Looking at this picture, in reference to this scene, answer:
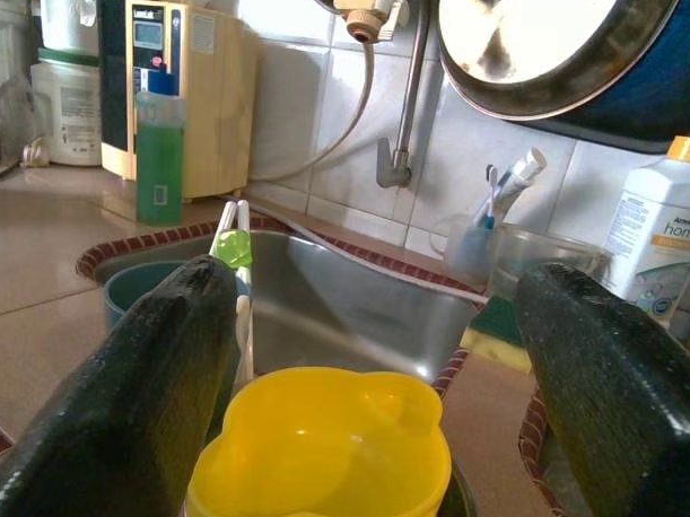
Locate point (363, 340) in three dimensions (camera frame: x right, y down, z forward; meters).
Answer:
(0.027, 0.124, 0.689)

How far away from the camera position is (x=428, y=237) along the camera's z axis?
697 millimetres

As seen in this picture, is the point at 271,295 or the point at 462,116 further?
the point at 271,295

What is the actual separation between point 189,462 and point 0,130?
966 millimetres

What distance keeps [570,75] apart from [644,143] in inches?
4.70

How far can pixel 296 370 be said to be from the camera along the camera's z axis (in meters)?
0.257

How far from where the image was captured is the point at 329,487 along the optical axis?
22.9cm

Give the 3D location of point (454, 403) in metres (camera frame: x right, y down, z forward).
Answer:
(0.088, 0.116, 0.364)

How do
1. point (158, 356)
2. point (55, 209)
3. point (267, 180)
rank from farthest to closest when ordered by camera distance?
point (267, 180) → point (55, 209) → point (158, 356)

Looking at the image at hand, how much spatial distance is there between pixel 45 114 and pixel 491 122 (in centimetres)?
76.4

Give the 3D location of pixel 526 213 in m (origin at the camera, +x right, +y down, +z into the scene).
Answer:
(0.248, -0.061, 0.619)

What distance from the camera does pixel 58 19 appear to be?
2.491 feet

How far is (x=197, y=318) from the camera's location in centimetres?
7.6

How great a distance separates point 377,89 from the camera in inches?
27.07

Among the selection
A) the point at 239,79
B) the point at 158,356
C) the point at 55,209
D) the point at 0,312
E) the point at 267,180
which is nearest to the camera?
the point at 158,356

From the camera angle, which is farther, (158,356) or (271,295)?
(271,295)

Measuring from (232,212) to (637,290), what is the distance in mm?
435

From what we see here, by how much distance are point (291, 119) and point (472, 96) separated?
1.052 feet

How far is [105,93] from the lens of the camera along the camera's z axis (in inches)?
29.42

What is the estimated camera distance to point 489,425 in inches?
13.60

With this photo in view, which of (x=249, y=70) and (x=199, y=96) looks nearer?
(x=199, y=96)

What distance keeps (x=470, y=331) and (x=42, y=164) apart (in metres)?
0.792

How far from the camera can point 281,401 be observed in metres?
0.245
